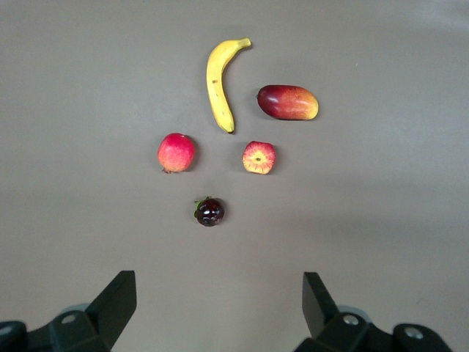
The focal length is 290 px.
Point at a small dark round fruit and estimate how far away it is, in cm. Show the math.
Location: (209, 213)
Endpoints: (195, 210), (224, 213)
Size in pixels = √((224 - 195)² + (213 - 210)²) = 29 px
True size ≈ 6.1 cm
Depth = focal length · true size / size in pixels = 290 · 6.1 / 29 = 61.0 cm
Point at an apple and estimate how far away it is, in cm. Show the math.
Location: (259, 155)
Endpoints: (243, 154), (275, 160)
Size in pixels = √((275 - 243)² + (160 - 154)²) = 33 px
True size ≈ 6.3 cm
Depth = focal length · true size / size in pixels = 290 · 6.3 / 33 = 55.4 cm
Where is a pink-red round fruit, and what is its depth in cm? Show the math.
Location: (176, 150)
Endpoints: (176, 133), (176, 171)
Size in pixels = 171 - 133 = 38 px
True size ≈ 7.9 cm
Depth = focal length · true size / size in pixels = 290 · 7.9 / 38 = 60.3 cm
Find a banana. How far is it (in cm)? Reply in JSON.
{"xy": [227, 49], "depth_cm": 56.7}
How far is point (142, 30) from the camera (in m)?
0.608
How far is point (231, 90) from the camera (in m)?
0.607
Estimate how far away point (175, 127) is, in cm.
62.8
